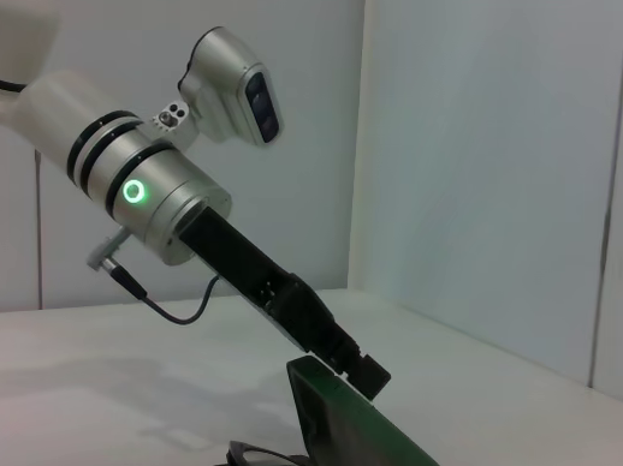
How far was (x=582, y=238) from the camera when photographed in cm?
62.7

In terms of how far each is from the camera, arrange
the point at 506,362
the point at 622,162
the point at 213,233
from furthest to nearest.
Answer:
the point at 506,362 → the point at 622,162 → the point at 213,233

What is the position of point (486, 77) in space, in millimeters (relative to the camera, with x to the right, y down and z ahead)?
(175, -156, 726)

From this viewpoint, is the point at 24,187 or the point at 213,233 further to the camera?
the point at 24,187

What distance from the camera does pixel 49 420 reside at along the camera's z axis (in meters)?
0.526

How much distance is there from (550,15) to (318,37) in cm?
32.0

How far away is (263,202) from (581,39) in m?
0.432

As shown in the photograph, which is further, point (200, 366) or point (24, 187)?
point (24, 187)

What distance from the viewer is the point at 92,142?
0.405m

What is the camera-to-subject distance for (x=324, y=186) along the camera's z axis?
3.100ft

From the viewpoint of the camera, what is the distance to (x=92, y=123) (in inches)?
16.11

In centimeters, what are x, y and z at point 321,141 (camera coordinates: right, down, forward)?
(1.3, -11.7, 92.7)

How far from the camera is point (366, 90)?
0.924m

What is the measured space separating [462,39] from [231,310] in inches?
15.48

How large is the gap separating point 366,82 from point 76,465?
60.9 centimetres

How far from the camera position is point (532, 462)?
493 mm

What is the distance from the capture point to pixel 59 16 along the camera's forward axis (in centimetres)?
74.6

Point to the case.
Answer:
[371,459]
